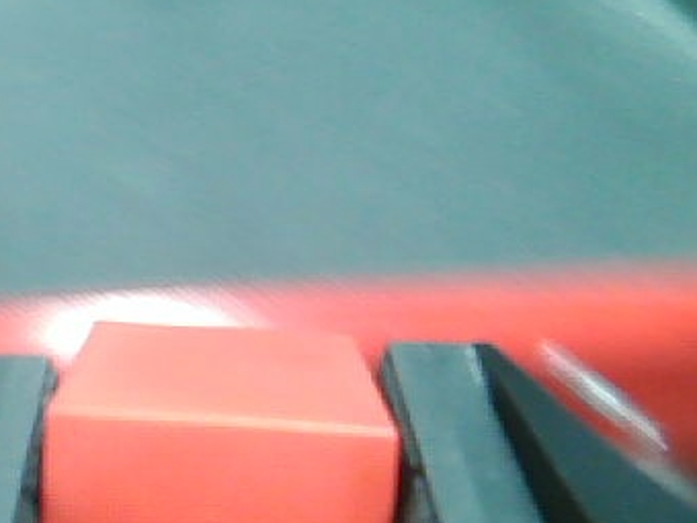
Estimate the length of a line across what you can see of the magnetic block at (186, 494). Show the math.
Real size ~ 3.1 cm
Endpoints: (42, 494), (394, 494)
Size in the image = 394 - 42 = 352 px
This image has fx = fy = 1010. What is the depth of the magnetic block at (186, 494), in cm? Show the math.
Distance = focal length * real size / size in the image = 1010 * 3.1 / 352 = 8.9 cm
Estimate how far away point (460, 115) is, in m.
0.633
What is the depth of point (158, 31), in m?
0.689
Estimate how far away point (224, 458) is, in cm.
9.1
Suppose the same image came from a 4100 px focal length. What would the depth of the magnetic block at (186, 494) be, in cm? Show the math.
Distance = focal length * real size / size in the image = 4100 * 3.1 / 352 = 36.1 cm
